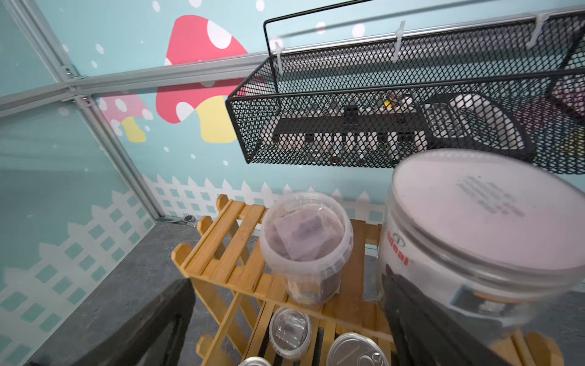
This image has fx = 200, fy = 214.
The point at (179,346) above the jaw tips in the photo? No.
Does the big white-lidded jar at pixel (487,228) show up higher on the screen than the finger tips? Yes.
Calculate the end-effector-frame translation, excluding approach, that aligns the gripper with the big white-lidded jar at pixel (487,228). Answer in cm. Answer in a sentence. Go 8.9 cm to the right and 2.7 cm up.
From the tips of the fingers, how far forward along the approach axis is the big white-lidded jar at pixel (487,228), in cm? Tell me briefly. The big white-lidded jar at pixel (487,228): 1.1 cm.
